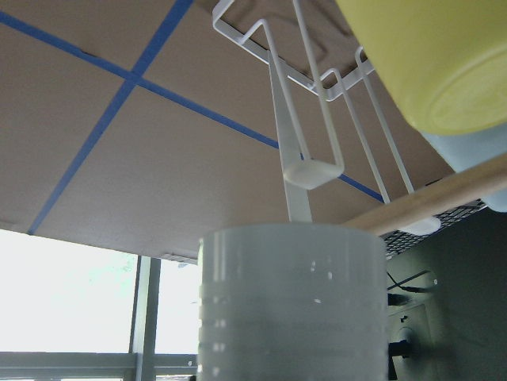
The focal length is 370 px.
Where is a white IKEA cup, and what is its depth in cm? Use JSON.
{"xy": [292, 301], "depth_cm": 9.8}
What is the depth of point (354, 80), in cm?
31.6
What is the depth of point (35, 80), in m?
0.308
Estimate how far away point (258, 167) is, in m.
0.447
